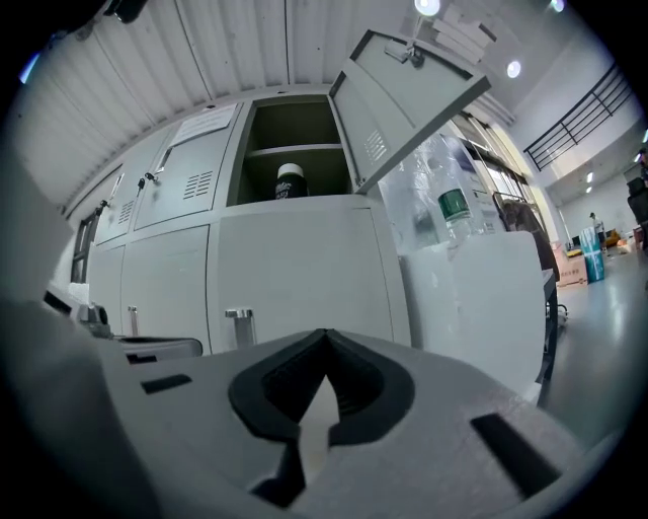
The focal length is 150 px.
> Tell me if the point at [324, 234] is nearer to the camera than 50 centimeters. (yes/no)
Yes
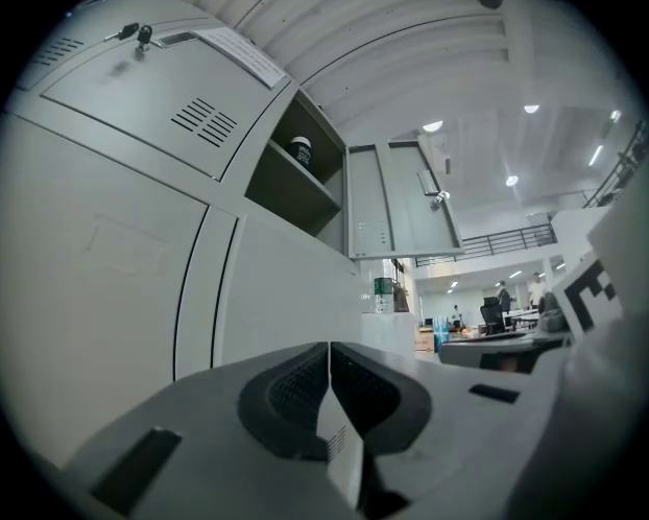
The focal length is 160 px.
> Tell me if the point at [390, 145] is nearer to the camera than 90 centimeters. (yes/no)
Yes
